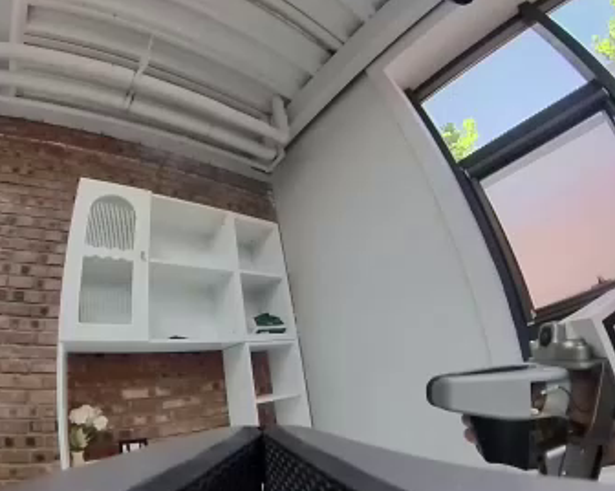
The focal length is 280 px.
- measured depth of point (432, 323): 120 centimetres
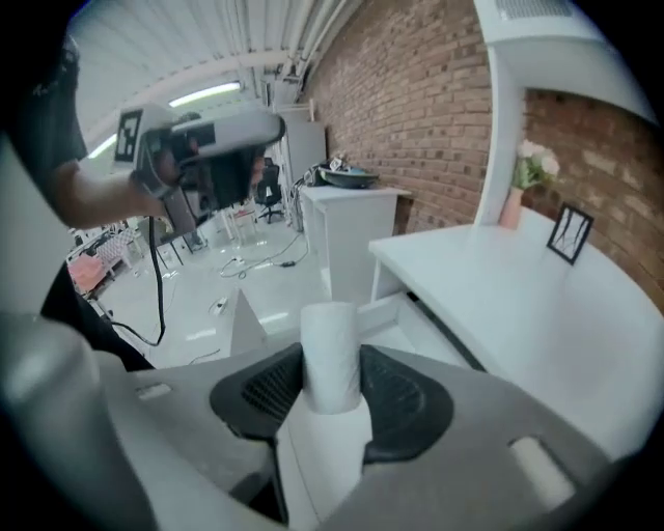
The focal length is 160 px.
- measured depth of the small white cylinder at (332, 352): 9 centimetres
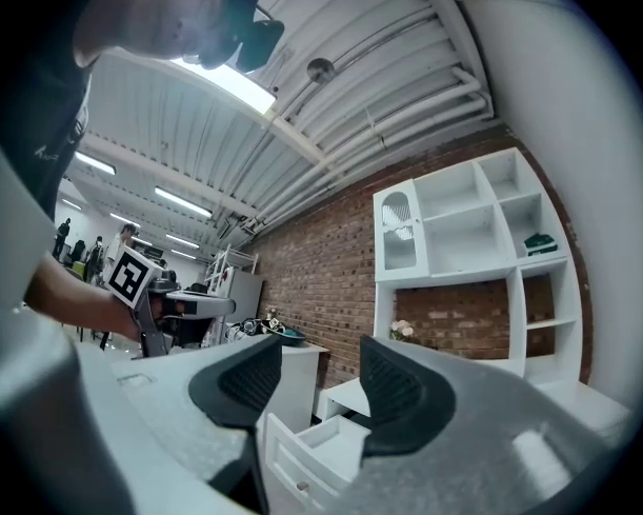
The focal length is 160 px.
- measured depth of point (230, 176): 242 centimetres
